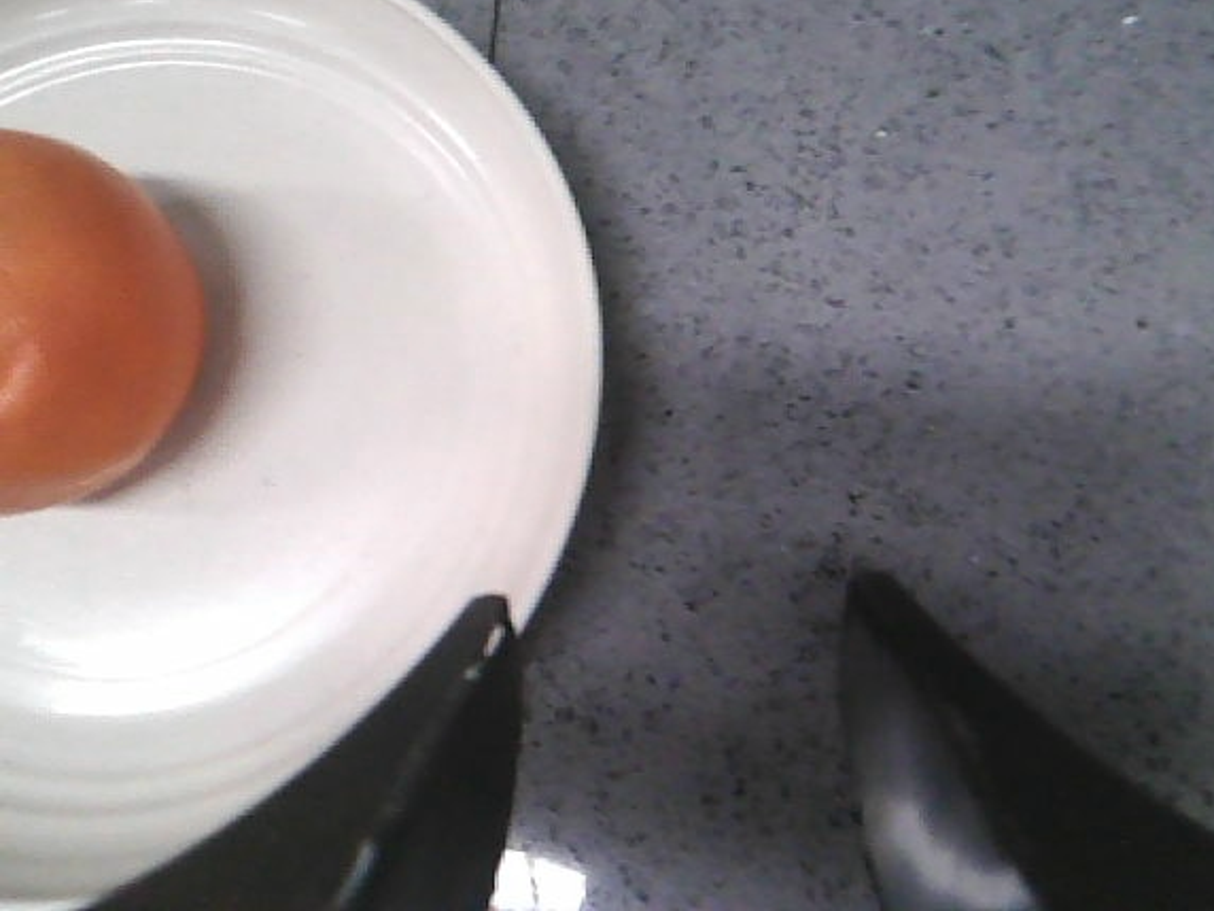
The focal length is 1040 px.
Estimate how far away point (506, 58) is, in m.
0.258
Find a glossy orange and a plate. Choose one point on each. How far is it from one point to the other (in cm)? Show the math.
Glossy orange: at (100, 294), depth ≈ 18.7 cm
Plate: at (370, 466), depth ≈ 22.7 cm
Offset in the image plane ≈ 5.0 cm
Depth offset = 22.7 − 18.7 = 4.0 cm
Distance = √(offset in the image plane² + depth offset²) = √(5.0² + 4.0²) = 6.4 cm
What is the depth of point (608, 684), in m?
0.218
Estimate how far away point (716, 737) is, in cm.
21.6
